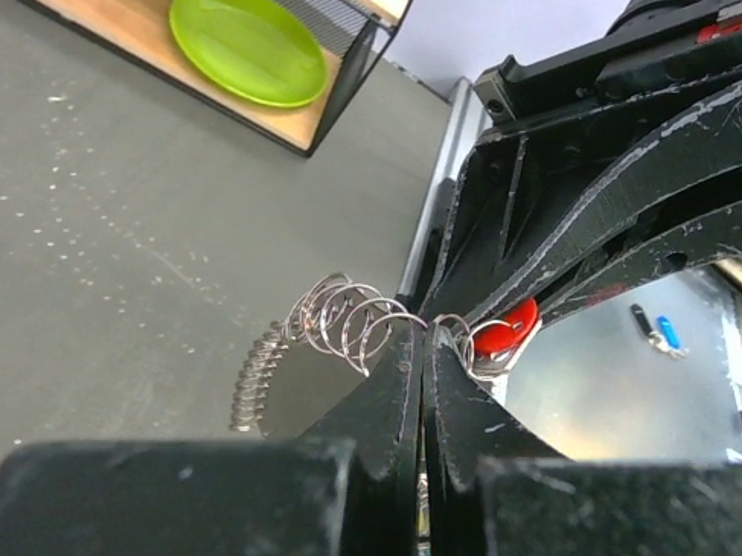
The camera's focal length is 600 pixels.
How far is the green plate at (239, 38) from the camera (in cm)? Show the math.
Physical span ≈ 14.9 cm
Edge pixels: (172, 6), (326, 83)
Apparent span = √((326 − 172)² + (83 − 6)²) = 172 px
Distance = focal length × physical span / apparent span = 600 × 14.9 / 172 = 52.0 cm
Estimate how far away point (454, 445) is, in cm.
7.7
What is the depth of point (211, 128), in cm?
51.5
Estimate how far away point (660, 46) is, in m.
0.165
